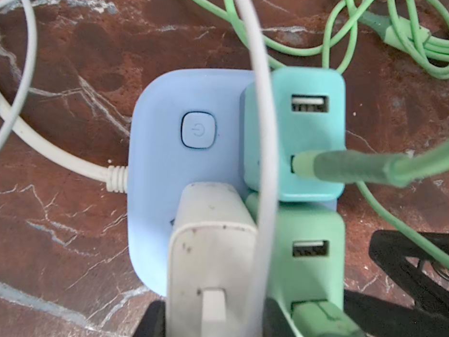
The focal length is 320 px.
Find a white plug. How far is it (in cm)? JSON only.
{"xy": [212, 246], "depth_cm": 8.5}
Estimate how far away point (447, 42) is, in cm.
18.6
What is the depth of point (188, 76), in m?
0.133
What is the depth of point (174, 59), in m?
0.173
